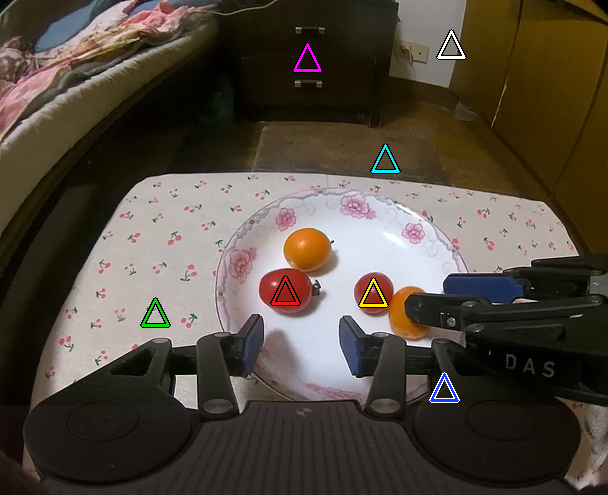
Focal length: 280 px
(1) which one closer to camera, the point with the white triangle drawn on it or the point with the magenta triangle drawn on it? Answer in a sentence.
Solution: In the comparison between the point with the white triangle drawn on it and the point with the magenta triangle drawn on it, the closer to the camera is the point with the magenta triangle drawn on it.
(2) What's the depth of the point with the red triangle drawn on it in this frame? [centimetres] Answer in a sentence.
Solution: Along the camera's viewing axis, the point with the red triangle drawn on it is 18.7 cm out.
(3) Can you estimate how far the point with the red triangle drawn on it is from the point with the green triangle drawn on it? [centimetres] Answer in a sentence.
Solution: The Euclidean distance from the point with the green triangle drawn on it to the point with the red triangle drawn on it measures 11.0 cm.
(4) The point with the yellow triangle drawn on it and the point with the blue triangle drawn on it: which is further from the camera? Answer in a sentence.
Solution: Between the point with the yellow triangle drawn on it and the point with the blue triangle drawn on it, the more distant from the lens is the point with the yellow triangle drawn on it.
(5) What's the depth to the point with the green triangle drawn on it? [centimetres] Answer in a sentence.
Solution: From where the picture was taken, the point with the green triangle drawn on it is about 20.1 cm away.
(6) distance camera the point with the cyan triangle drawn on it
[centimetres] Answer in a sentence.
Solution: The camera sees the point with the cyan triangle drawn on it at a depth of 37.4 cm.
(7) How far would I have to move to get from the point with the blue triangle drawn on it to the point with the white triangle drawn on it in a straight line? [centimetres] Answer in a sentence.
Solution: The real-world distance between the point with the blue triangle drawn on it and the point with the white triangle drawn on it is approximately 151.1 cm.
